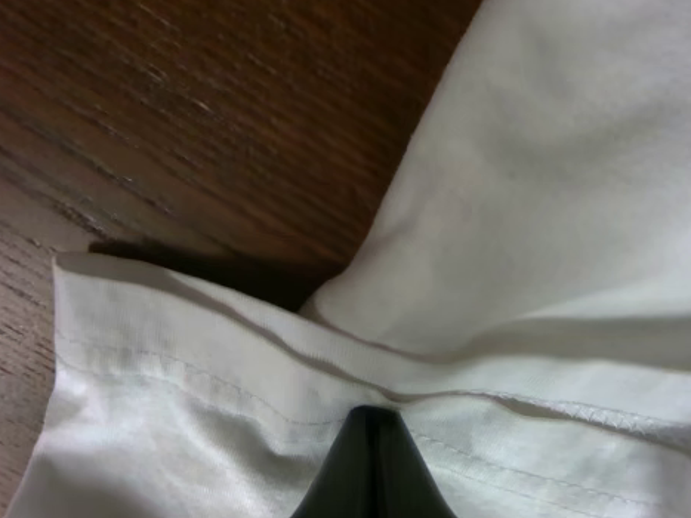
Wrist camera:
- Not the pixel distance, the real one: how far is the spot at (55, 310) from the spot at (181, 197)? (Unit: inches)
= 1.4
- Not the pixel distance, the real one: how far is the spot at (255, 76) from the spot at (3, 364)? (Unit: inches)
= 3.3
- Not the pixel distance, the real one: how far is the spot at (401, 225) from the spot at (333, 77)? (Unit: inches)
= 1.2
- Find the distance between the spot at (55, 310) and the camera. (Unit: inches)
= 4.1
- Does the gap between the lens and the spot at (3, 364) exceed 9 in?
= No
- Compute the depth of the spot at (536, 347) in camera coordinates. (Unit: inches)
= 3.7
